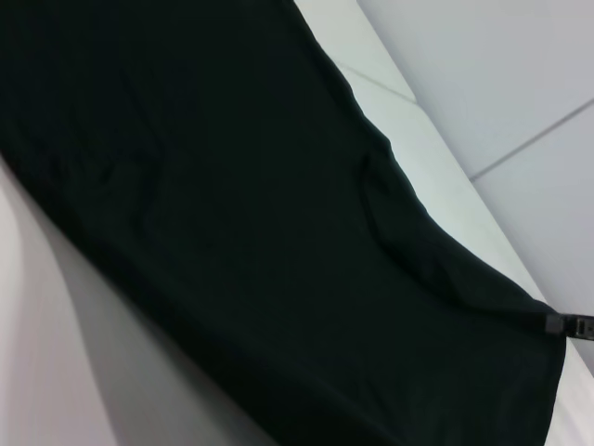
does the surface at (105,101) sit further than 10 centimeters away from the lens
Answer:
yes
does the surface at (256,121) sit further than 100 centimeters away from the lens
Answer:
no
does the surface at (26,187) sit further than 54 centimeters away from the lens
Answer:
no
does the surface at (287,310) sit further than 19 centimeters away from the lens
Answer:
yes
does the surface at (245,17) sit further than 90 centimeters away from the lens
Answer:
no
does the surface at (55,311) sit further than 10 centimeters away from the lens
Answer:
yes
